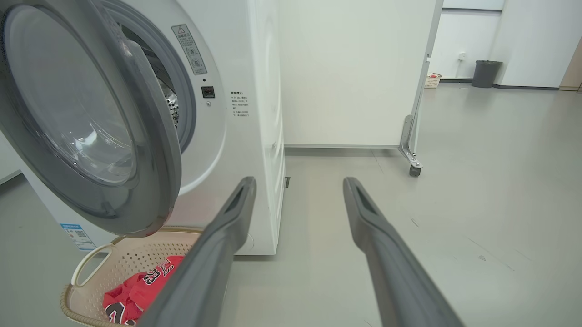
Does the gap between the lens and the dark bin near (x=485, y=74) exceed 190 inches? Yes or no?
no
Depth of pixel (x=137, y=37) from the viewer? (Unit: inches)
about 14.2 inches
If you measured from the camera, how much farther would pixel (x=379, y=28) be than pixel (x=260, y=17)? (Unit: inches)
about 17.8 inches
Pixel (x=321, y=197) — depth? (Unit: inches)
about 33.5 inches
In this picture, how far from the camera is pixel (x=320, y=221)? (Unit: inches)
about 29.1 inches
